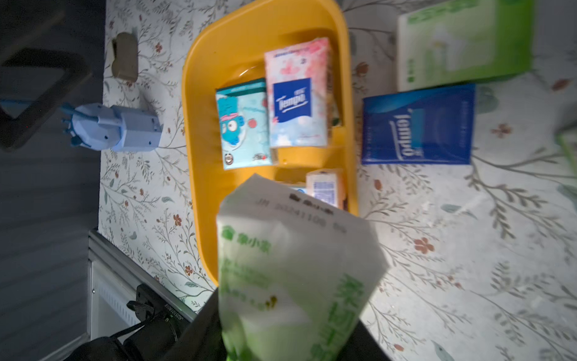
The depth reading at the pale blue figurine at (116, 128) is 27 centimetres.
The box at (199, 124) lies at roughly 22 centimetres from the camera.
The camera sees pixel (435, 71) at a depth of 15 centimetres.
